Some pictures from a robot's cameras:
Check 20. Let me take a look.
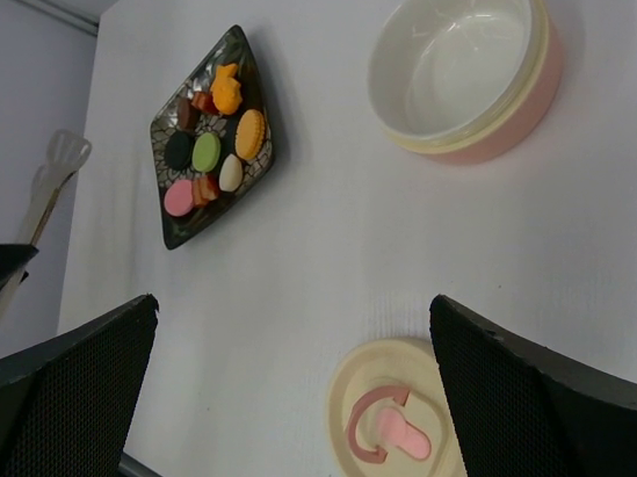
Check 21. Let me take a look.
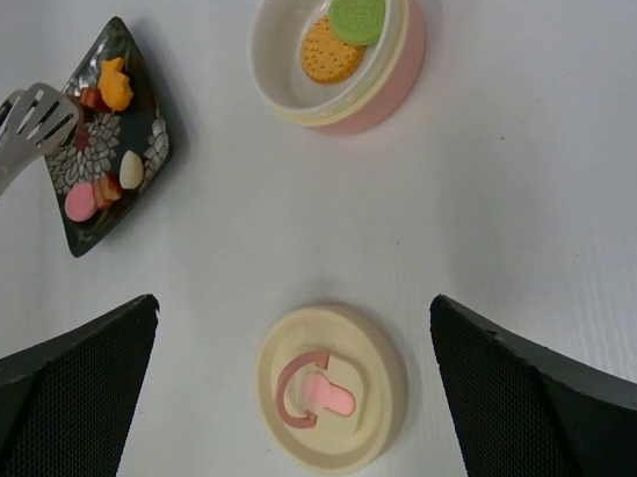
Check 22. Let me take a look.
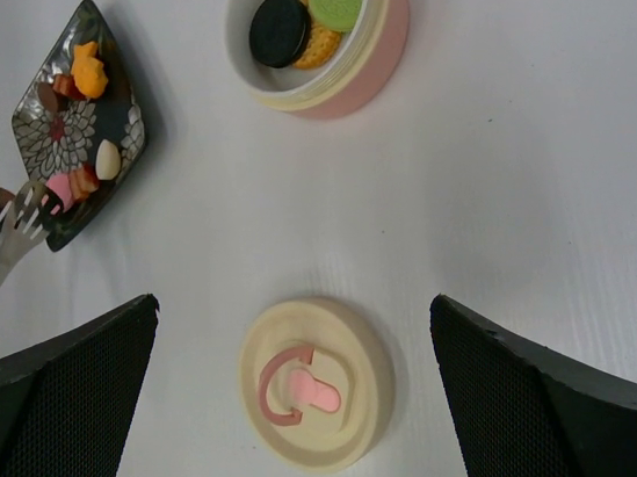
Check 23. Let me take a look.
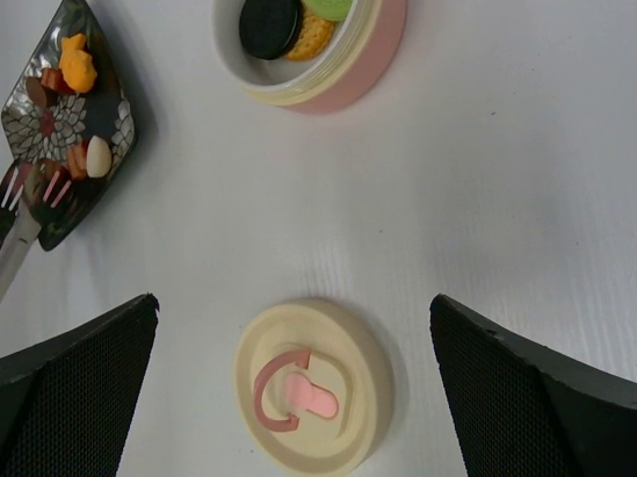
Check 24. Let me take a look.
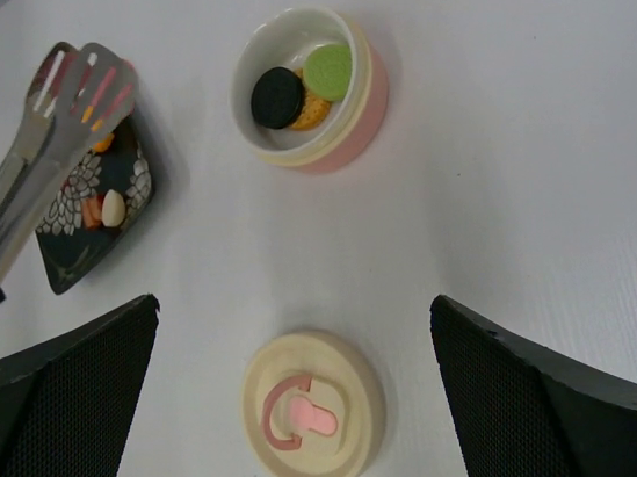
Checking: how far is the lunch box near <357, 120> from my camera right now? 308 millimeters
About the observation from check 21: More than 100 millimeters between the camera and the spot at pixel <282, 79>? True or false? true
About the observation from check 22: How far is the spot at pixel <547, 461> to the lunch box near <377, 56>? 232 millimeters
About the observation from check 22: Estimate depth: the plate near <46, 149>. 492 millimeters
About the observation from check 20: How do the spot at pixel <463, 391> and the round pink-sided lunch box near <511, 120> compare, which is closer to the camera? the spot at pixel <463, 391>
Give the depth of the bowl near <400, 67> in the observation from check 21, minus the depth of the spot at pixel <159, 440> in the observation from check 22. -127 millimeters
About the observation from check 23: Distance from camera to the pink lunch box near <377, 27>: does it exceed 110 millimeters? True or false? true
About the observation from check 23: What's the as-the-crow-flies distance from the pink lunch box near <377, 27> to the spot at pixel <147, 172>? 248 millimeters
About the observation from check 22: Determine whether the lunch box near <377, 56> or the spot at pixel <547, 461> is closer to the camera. the spot at pixel <547, 461>
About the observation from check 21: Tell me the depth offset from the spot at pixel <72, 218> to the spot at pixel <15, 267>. 123 millimeters
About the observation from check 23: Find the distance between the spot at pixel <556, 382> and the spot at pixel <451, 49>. 222 millimeters
